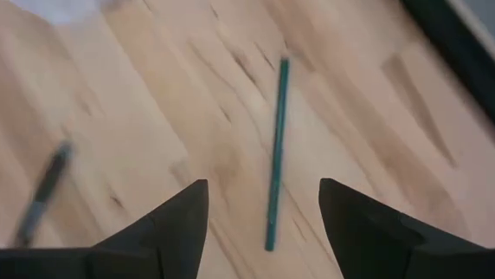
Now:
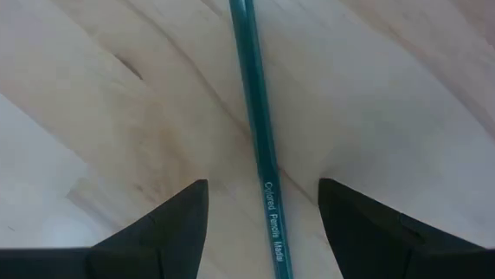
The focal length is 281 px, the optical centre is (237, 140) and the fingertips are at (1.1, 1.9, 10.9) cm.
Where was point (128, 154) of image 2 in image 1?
[212, 153]
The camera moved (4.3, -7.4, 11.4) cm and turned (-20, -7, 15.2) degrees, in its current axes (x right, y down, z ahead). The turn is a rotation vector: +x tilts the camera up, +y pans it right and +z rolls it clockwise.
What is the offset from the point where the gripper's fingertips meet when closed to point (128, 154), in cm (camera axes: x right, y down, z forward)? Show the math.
Match in image 1: (212, 153)
Lens distortion: small
Corrected for the turn = (212, 153) rotated by (20, 7, -15.2) degrees = (237, 55)
Shift in x = 237 - 128 = 109 px
Pixels from centre = 237 - 237 = 0 px
Depth = (focal length * move right - pixels from centre * move ahead) / shift = (281 * 4.3 - 0 * 11.4) / 109 = (1208.3 - 0) / 109 = 1208.3 / 109 = 11.1 cm
Right of the camera = (x - centre x) * depth / focal length = (128 - 237) * 11.1 / 281 = -4.3 cm
Down from the camera = (y - centre y) * depth / focal length = (154 - 140) * 11.1 / 281 = 0.6 cm
Offset = (right, down, depth) - fingertips = (-4.3, 0.6, 11.1) - (1.1, 1.9, 10.9) = (-5.4, -1.3, 0.2) cm
If I closed now, would that point be between the fingertips? no
